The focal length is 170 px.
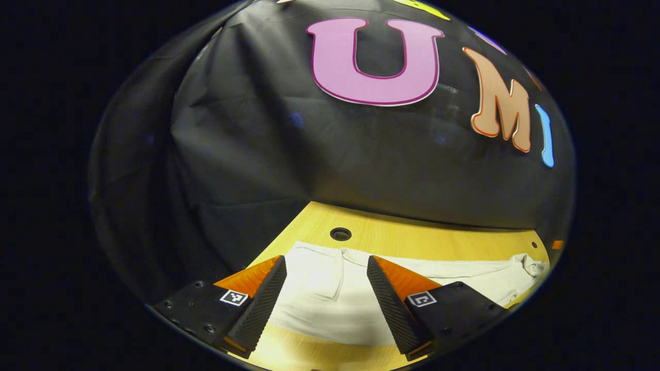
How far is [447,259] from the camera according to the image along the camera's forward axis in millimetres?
287

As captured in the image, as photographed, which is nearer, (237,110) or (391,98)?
(391,98)

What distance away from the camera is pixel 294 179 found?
46.1cm

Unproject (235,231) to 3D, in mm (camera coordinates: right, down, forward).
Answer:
(-327, 167, 488)

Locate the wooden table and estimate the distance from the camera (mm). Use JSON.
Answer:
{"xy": [412, 234], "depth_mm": 379}

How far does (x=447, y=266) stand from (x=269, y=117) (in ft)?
1.937

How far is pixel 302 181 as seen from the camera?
467mm

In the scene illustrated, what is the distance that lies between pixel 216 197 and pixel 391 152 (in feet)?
1.692

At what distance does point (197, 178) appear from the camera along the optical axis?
39.3 cm

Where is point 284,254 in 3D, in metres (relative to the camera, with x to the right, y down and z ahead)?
(-0.096, 0.158, 0.318)

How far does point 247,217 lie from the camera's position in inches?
18.81

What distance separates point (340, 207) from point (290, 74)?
17.18 inches

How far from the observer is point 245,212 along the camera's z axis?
0.470 m

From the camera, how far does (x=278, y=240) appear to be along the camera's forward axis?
35.5cm

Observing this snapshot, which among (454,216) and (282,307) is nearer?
(282,307)

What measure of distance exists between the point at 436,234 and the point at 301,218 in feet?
1.243

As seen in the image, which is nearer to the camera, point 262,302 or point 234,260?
point 262,302

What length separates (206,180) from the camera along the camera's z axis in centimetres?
40.3
